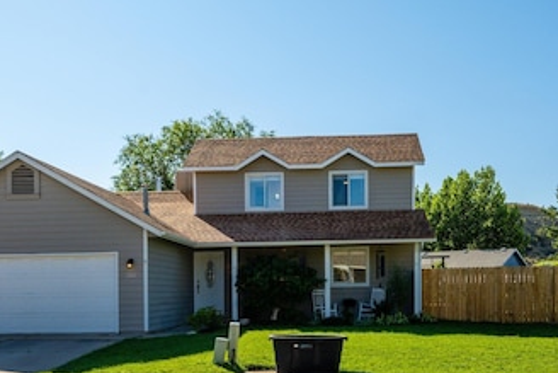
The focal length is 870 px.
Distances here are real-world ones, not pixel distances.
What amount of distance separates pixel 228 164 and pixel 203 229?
2572 millimetres

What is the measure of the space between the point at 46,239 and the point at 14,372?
7211 millimetres

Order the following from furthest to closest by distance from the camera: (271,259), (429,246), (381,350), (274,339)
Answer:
(429,246), (271,259), (381,350), (274,339)

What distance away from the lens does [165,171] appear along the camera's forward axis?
58.5m

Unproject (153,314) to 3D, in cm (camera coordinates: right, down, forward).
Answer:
(-324, 331, 2250)

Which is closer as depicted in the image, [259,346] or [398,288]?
[259,346]

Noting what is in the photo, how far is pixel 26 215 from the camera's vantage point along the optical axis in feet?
72.3

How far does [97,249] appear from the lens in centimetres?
2191

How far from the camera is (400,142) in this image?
95.7 feet

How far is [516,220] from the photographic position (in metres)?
61.4

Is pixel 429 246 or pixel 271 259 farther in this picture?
pixel 429 246

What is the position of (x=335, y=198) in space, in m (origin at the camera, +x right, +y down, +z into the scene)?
(1.81, 0.38, 28.08)

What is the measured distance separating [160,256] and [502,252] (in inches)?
1201

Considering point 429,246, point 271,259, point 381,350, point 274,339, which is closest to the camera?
point 274,339

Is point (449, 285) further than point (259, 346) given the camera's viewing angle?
Yes

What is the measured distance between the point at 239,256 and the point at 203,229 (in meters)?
1.84

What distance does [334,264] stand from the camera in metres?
27.4

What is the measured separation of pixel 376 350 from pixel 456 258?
1274 inches

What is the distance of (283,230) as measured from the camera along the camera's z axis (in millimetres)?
26437

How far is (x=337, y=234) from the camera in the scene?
2596 centimetres

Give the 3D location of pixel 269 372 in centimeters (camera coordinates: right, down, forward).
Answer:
(-16, 310, 1464)

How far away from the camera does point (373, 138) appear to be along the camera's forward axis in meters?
29.8

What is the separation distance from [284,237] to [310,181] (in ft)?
9.52
